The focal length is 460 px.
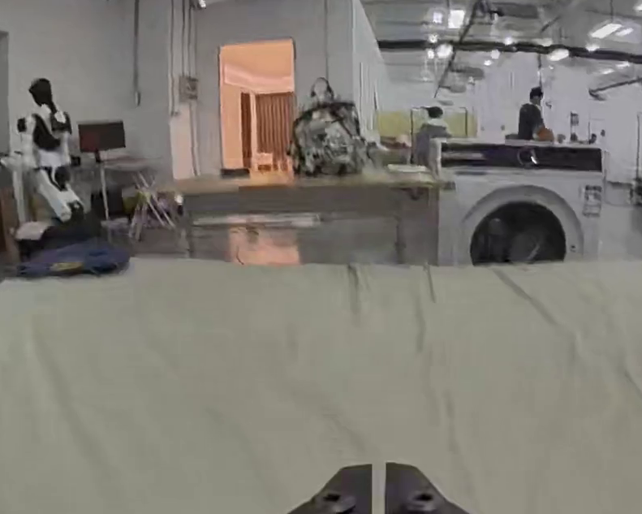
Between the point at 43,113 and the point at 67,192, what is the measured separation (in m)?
0.693

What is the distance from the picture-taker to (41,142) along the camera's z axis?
10.793ft

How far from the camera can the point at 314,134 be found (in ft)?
4.909

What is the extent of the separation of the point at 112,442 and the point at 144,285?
536 millimetres

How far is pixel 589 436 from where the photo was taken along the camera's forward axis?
14.87 inches

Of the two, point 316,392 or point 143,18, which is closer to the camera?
point 316,392

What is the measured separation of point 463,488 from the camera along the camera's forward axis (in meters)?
0.340

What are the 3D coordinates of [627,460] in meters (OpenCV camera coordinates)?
(0.278, 0.190, 0.335)

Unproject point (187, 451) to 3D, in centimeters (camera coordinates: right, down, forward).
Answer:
(-12.7, 18.0, 39.9)

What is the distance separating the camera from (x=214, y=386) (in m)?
0.515

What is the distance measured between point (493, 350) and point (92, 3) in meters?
6.622

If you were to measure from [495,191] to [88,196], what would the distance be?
16.860 ft

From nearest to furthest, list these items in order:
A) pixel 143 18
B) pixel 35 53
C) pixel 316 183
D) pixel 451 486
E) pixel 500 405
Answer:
pixel 451 486, pixel 500 405, pixel 316 183, pixel 35 53, pixel 143 18

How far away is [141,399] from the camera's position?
0.486 metres

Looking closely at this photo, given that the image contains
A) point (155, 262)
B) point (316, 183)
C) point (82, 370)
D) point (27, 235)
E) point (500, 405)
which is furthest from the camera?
point (27, 235)

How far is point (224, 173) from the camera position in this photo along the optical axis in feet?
5.628

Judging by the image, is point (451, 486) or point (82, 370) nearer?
point (451, 486)

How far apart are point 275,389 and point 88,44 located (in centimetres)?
625.9

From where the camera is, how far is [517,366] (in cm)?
52.8

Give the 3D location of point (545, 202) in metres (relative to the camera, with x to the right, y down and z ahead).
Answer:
(0.752, -0.187, 1.425)

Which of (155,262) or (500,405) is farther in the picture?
(155,262)

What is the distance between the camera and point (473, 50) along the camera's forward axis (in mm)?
6951

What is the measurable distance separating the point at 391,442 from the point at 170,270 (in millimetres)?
745
